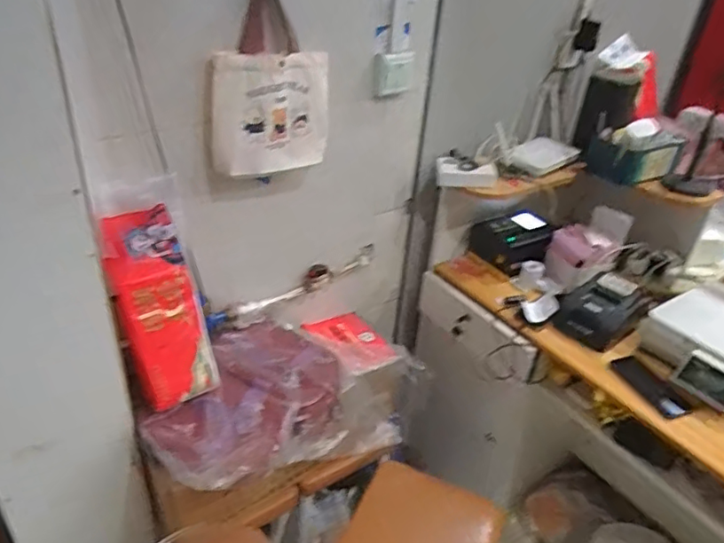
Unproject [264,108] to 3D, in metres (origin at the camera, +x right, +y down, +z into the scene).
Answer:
(-0.179, -0.299, 1.048)

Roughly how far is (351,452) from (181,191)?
72.6cm

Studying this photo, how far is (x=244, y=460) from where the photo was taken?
3.264ft

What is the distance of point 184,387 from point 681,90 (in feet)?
5.84

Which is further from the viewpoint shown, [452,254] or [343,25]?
[452,254]

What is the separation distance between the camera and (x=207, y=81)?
990mm

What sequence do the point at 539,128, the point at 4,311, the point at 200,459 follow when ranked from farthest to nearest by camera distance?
the point at 539,128, the point at 200,459, the point at 4,311

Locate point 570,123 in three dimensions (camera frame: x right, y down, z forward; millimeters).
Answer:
(571, -408, 1633)

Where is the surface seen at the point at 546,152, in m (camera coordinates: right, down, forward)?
(0.457, -0.298, 1.475)

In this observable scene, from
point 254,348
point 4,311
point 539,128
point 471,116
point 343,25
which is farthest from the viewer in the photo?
point 539,128

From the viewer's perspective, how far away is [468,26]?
51.03 inches

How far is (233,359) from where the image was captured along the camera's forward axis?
123.4 centimetres

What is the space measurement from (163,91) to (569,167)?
99.5 centimetres

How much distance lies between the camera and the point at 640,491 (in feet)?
5.05

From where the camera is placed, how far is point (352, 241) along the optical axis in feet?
4.58

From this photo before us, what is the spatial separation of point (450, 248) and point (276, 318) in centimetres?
52.2

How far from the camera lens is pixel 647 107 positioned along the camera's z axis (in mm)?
1669

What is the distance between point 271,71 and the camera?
1.03 meters

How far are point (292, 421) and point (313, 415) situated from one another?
0.176ft

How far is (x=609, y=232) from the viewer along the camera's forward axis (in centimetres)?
149.6

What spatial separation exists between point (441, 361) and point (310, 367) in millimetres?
426

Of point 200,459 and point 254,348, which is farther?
point 254,348

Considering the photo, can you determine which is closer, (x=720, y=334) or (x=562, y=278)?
(x=720, y=334)
